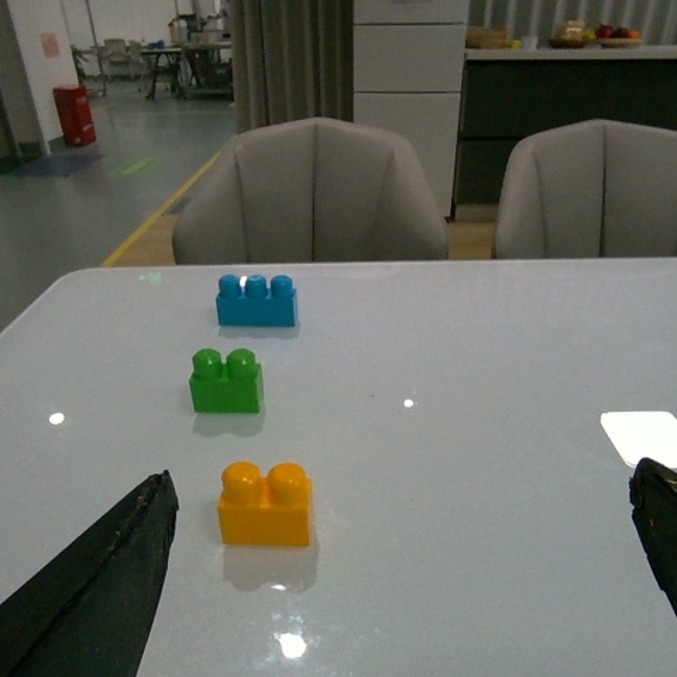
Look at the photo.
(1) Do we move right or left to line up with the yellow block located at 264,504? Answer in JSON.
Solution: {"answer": "left"}
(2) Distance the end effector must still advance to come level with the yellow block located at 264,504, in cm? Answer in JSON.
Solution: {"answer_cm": 20.2}
